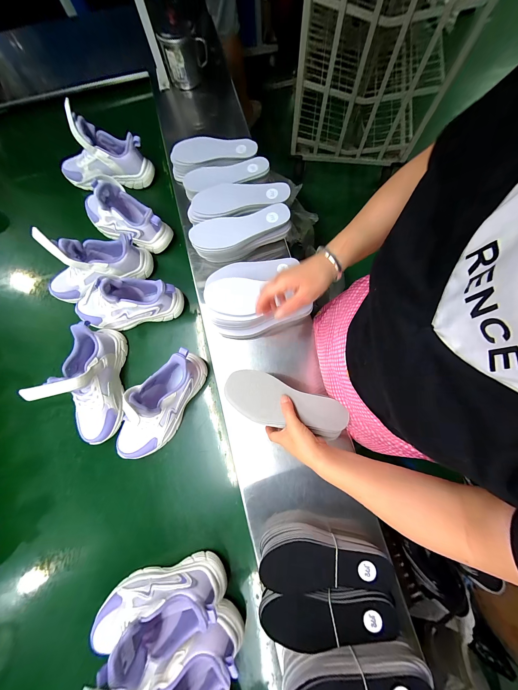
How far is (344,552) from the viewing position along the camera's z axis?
38.2 cm

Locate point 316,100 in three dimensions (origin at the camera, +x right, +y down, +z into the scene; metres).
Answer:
(0.284, -1.214, 1.163)

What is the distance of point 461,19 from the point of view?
35.98 inches

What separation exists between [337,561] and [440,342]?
1.323 feet

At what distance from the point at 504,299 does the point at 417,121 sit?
151.9cm

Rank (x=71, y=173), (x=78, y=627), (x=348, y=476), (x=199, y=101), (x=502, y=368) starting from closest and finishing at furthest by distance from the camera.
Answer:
1. (x=502, y=368)
2. (x=348, y=476)
3. (x=78, y=627)
4. (x=71, y=173)
5. (x=199, y=101)

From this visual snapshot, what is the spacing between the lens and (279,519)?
0.45 meters

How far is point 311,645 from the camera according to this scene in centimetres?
36.2

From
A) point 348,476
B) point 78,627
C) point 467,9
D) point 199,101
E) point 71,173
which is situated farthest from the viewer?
point 467,9

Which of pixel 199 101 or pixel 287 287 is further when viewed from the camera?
pixel 199 101

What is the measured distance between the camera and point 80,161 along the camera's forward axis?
23.21 inches

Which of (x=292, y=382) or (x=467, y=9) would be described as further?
(x=467, y=9)

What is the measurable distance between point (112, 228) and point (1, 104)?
66.4 centimetres

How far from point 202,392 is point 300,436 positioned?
25.7cm

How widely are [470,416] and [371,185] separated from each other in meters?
1.83

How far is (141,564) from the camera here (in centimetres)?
45.7

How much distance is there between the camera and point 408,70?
1.05 metres

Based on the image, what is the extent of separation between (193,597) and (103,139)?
3.205 feet

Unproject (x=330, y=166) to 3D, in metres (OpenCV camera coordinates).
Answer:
(0.419, -1.052, 1.382)

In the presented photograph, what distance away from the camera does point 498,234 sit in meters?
0.15

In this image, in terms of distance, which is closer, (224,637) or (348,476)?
(348,476)

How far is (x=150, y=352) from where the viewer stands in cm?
55.1

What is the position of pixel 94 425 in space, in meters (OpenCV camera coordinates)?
(-0.327, 0.160, 0.465)
